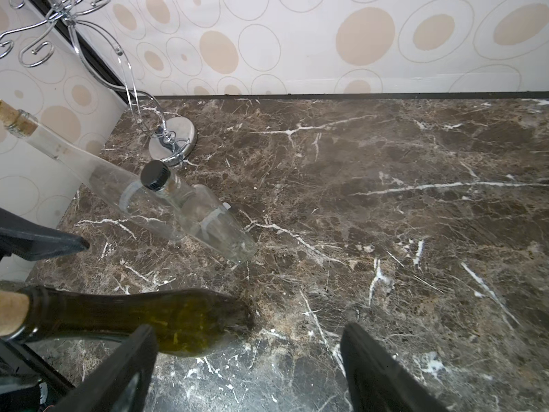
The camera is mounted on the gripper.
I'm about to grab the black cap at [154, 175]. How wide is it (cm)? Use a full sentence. The estimated width of the black cap at [154, 175] is 2.8 centimeters.
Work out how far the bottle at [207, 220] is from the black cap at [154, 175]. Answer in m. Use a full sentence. The 3D distance between the bottle at [207, 220] and the black cap at [154, 175] comes to 0.089 meters.
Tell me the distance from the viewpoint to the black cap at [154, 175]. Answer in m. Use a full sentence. From where the picture was taken, the black cap at [154, 175] is about 0.227 meters away.
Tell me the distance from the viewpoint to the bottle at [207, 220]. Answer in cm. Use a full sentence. The bottle at [207, 220] has a depth from the camera of 29.1 centimeters.
